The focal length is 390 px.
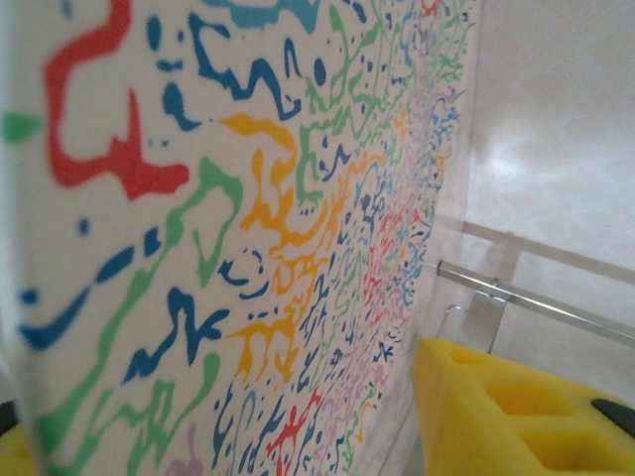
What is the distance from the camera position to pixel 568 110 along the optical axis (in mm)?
292

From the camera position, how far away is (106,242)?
0.171 feet

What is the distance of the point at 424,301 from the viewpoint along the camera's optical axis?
39.2 cm

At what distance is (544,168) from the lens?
343mm

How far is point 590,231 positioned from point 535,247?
0.064 m

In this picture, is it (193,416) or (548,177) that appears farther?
(548,177)

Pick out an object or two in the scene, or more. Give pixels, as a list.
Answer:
- plate (298,249)

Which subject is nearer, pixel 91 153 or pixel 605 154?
pixel 91 153

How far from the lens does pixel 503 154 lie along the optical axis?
0.355 m

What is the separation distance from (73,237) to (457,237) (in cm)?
44.6

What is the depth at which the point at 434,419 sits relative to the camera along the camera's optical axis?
0.258 feet

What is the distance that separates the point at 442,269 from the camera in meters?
0.403

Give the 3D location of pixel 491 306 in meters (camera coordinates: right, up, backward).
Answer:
(0.175, -0.070, -0.385)

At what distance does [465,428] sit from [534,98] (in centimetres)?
31.0

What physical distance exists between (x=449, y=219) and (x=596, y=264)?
16.4 cm

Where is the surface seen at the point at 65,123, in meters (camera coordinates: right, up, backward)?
(-0.029, 0.013, -0.045)

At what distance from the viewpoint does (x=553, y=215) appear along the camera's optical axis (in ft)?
1.240

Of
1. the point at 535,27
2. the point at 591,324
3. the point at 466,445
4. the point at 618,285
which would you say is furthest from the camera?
the point at 618,285
